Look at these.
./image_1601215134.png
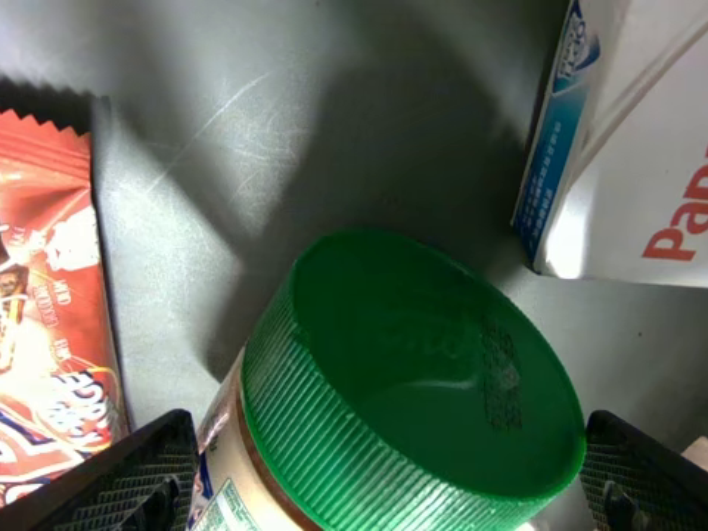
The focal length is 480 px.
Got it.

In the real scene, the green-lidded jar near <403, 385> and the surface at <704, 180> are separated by 0.071 m, point to point.
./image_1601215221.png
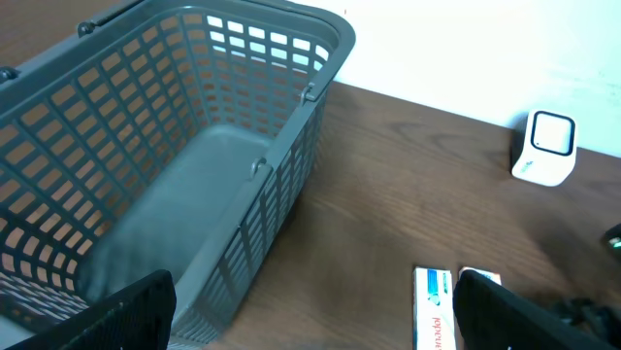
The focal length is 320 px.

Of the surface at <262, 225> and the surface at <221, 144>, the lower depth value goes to the surface at <262, 225>.
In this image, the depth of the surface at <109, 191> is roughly 0.444 m.
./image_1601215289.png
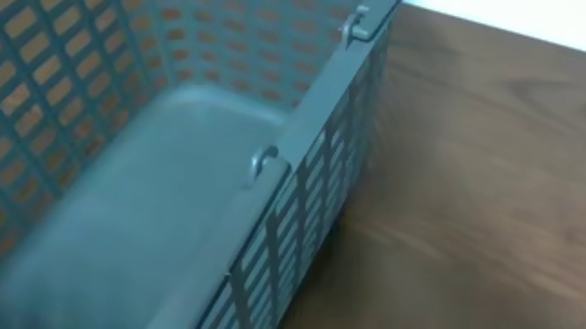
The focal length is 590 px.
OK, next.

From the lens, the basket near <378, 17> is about 0.307 m away.
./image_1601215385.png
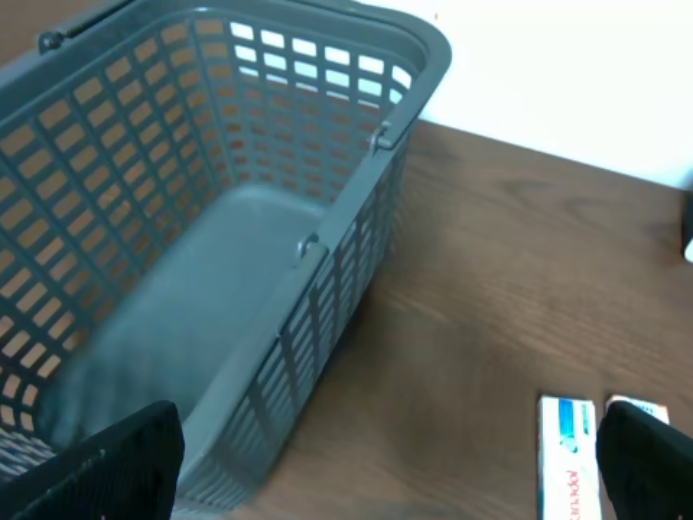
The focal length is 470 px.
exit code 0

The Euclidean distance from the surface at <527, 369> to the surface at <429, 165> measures 0.334 m.
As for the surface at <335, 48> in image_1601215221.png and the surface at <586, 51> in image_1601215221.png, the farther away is the surface at <586, 51> in image_1601215221.png.
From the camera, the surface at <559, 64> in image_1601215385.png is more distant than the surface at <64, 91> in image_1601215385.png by 0.206 m.
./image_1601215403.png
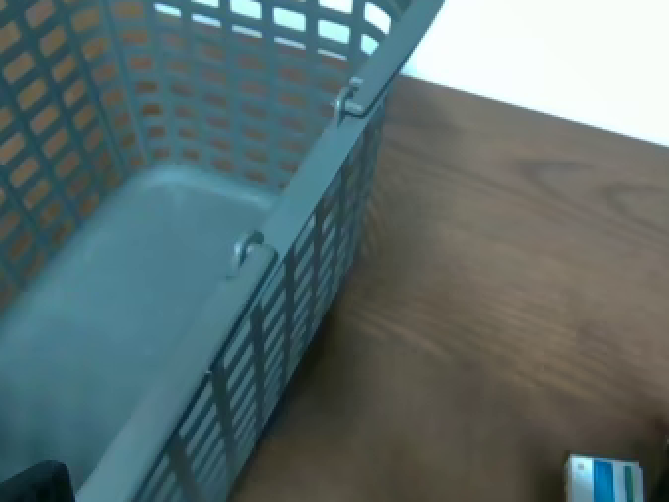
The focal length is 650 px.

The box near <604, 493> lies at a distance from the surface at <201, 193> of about 0.417 m.
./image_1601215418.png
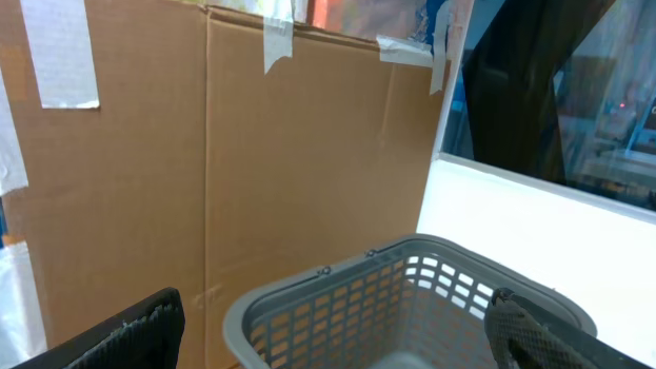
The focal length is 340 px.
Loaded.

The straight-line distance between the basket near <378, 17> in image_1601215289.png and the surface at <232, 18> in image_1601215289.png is 0.267 m.
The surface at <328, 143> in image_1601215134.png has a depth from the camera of 0.107 m.
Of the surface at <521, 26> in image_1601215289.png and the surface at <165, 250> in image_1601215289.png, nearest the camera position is the surface at <165, 250> in image_1601215289.png.
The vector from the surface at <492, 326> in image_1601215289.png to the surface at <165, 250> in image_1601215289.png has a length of 0.288 m.
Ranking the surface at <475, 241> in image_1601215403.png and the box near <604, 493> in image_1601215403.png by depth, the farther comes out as the surface at <475, 241> in image_1601215403.png.
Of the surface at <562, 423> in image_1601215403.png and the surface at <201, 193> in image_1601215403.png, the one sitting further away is the surface at <201, 193> in image_1601215403.png.
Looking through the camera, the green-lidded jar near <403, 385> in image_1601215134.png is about 0.077 m away.
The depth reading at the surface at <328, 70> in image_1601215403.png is 0.466 m.
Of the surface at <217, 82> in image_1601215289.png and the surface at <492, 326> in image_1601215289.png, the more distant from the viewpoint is the surface at <217, 82> in image_1601215289.png.
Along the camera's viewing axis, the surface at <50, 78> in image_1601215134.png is 0.100 m out.
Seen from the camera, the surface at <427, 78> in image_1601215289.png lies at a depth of 0.670 m.
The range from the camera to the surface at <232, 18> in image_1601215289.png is 0.549 m.
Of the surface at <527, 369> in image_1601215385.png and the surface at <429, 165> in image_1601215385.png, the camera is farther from the surface at <429, 165> in image_1601215385.png.
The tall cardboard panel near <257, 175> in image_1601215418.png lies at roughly 0.535 m from the camera.
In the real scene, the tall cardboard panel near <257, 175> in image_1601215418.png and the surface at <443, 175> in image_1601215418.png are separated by 0.541 m, point to point.
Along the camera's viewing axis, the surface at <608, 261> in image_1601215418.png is 0.656 m out.
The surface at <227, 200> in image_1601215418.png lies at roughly 0.512 m from the camera.
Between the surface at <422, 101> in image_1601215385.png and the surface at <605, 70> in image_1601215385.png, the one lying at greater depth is the surface at <605, 70> in image_1601215385.png.
